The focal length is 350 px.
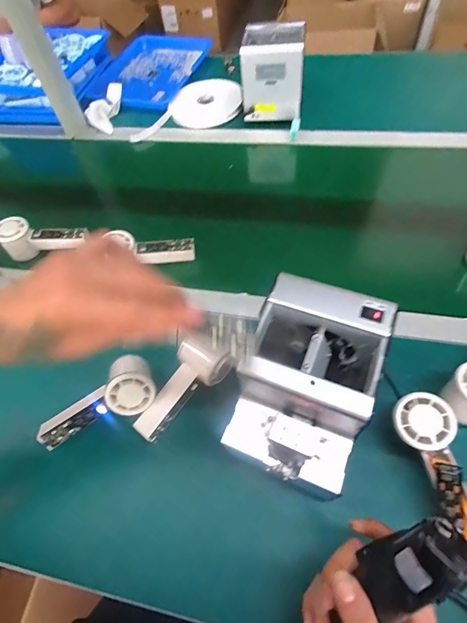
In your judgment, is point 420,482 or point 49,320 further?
point 420,482

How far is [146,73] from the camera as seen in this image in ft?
3.23

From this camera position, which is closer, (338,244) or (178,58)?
(338,244)

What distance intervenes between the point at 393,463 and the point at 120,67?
120.0 centimetres

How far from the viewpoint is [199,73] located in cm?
96.3

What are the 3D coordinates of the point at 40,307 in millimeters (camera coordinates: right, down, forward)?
(-128, -3, 231)

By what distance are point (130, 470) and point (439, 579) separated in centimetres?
35.9

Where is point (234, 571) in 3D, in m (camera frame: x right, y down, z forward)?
(0.001, 0.297, 0.398)

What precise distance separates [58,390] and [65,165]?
66.6cm

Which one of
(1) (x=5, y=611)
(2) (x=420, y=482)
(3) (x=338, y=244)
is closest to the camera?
(2) (x=420, y=482)

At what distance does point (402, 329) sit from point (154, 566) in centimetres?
46.7

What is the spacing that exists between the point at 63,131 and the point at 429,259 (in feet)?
2.93

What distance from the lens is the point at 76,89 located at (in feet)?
3.00

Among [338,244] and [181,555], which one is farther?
[338,244]

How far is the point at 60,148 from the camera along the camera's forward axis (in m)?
0.90

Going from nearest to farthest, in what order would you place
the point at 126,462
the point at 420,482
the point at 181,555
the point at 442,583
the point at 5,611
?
1. the point at 442,583
2. the point at 420,482
3. the point at 181,555
4. the point at 126,462
5. the point at 5,611

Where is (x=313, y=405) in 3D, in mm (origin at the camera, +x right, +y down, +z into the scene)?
(71, 84, 312)

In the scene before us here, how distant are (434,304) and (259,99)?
55.2 centimetres

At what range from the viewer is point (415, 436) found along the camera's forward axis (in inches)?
14.17

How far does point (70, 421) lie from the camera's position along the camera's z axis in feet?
1.40

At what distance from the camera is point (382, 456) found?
39.6 centimetres

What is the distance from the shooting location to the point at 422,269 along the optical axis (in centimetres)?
58.3

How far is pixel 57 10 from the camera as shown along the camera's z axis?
1.33m
